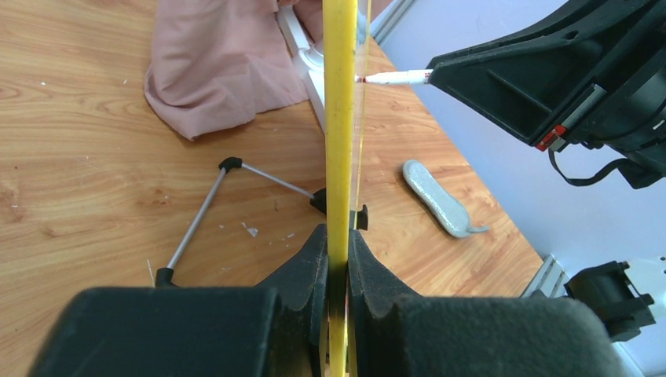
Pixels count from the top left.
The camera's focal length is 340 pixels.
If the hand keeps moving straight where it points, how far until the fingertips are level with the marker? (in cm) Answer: 12.0 centimetres.
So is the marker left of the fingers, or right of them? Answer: Right.
